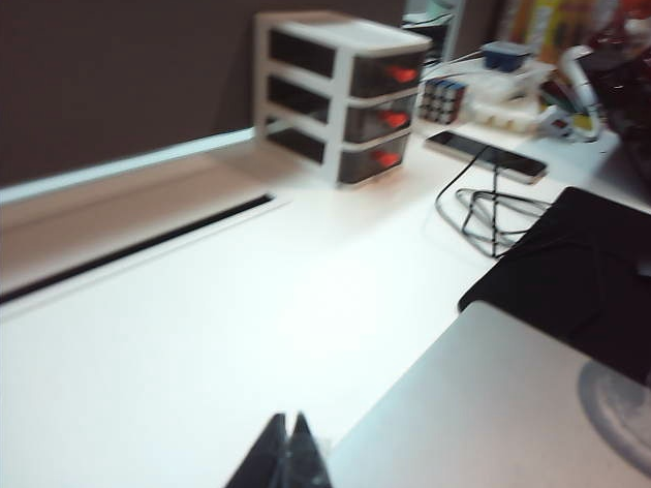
### Depth reading at the spot at pixel (475, 378)?
A: 54.5 cm
B: 29.6 cm
B: 29.6 cm

### In this image, is the spot at pixel (249, 56) over 29 cm away from the camera?
A: No
B: Yes
B: Yes

### What distance is the spot at pixel (75, 393) from the camera at?
A: 27.7 cm
B: 10.9 cm
C: 17.3 cm
D: 44.2 cm
A: 27.7 cm

### what's the real distance the spot at pixel (249, 56) to the phone at (488, 155)
A: 35.2 cm
B: 103.6 cm
C: 60.4 cm
A: 35.2 cm

